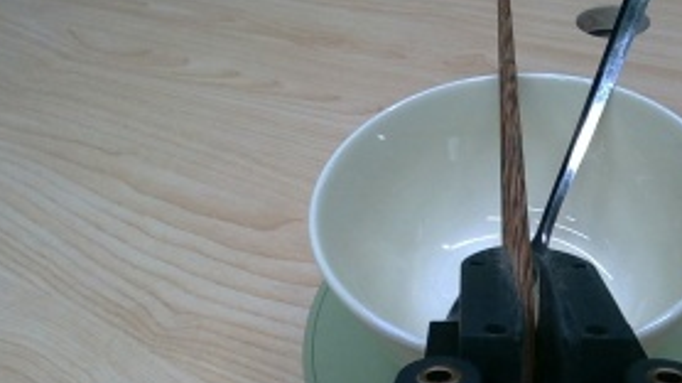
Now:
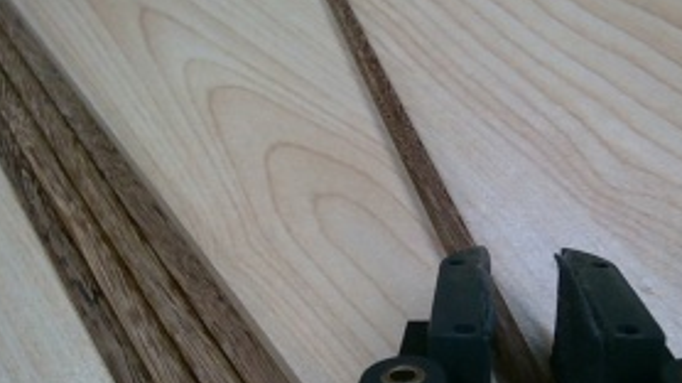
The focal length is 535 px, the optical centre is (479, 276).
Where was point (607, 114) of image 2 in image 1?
[171, 286]
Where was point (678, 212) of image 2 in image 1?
[202, 331]
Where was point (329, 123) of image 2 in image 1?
out of view
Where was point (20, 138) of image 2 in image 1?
out of view
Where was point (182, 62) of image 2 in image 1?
out of view
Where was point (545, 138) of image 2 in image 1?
[130, 312]
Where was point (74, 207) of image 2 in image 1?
out of view
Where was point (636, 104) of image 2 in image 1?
[190, 275]
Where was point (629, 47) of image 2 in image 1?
[193, 242]
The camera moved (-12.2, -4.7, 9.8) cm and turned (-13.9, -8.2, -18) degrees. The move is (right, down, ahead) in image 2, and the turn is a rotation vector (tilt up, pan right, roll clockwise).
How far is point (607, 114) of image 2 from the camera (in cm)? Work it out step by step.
Match in image 1: (171, 286)
Lens distortion: small
Without the rotation = (171, 286) rotated by (13.9, 8.2, 18) degrees = (285, 77)
Shift in x = 285 - 607 = -322 px
Pixels from centre = 285 - 479 = -194 px
Depth = (focal length · move right - pixels from centre · move ahead) / shift = (535 · (-12.2) - (-194) · 9.8) / (-322) = (-6527 - (-1901.2)) / (-322) = -4625.8 / (-322) = 14.4 cm
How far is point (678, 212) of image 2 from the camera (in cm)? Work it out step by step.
Match in image 1: (202, 331)
Lens distortion: small
Without the rotation = (202, 331) rotated by (13.9, 8.2, 18) degrees = (304, 129)
Shift in x = 304 - 678 = -374 px
Pixels from centre = 304 - 479 = -175 px
Depth = (focal length · move right - pixels from centre · move ahead) / shift = (535 · (-12.2) - (-175) · 9.8) / (-374) = (-6527 - (-1715)) / (-374) = -4812 / (-374) = 12.9 cm
